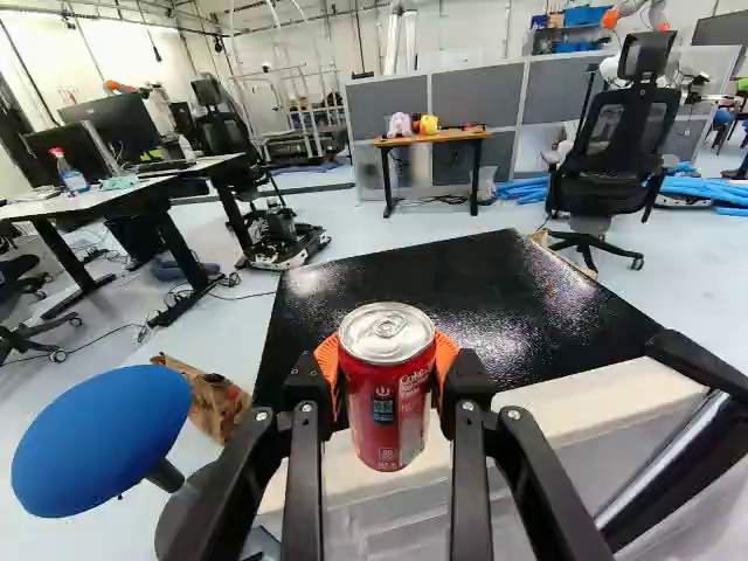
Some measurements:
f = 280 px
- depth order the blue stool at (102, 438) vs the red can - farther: blue stool
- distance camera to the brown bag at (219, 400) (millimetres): 982
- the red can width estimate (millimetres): 47
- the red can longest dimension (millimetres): 117
